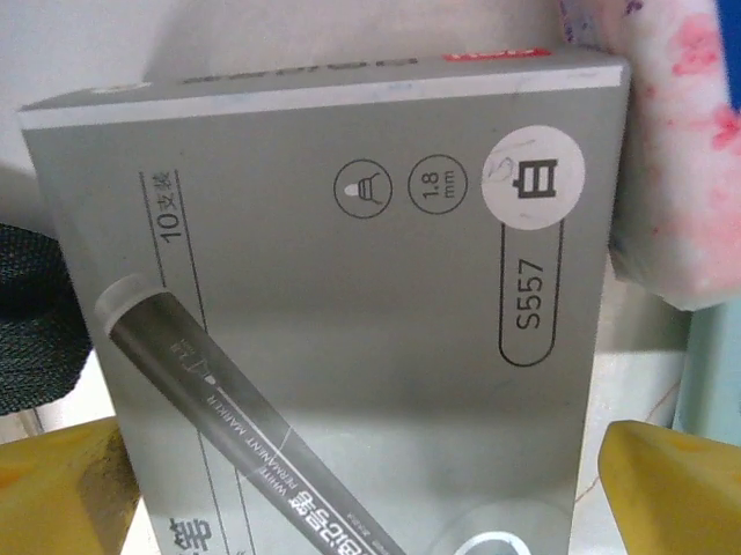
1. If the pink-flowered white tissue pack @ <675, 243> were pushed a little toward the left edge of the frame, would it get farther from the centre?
No.
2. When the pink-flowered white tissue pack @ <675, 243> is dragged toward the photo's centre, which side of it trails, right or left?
Right.
